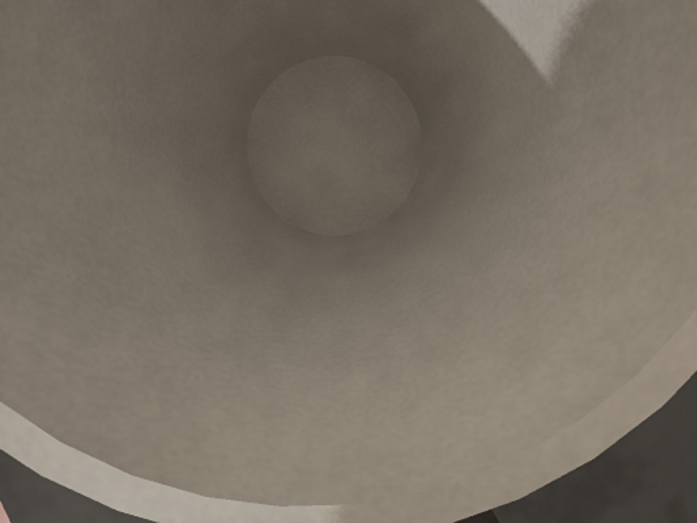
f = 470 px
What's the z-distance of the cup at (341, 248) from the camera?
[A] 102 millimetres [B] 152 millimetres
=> [A] 102 millimetres
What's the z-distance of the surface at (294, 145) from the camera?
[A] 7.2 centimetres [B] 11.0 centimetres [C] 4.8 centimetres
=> [B] 11.0 centimetres
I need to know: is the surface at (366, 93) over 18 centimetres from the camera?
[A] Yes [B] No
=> [B] No
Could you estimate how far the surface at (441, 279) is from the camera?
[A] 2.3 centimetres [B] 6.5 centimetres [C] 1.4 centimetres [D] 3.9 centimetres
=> [B] 6.5 centimetres
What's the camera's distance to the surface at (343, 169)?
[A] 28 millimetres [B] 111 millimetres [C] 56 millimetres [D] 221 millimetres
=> [B] 111 millimetres
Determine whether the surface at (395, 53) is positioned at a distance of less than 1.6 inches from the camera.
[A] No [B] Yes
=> [A] No
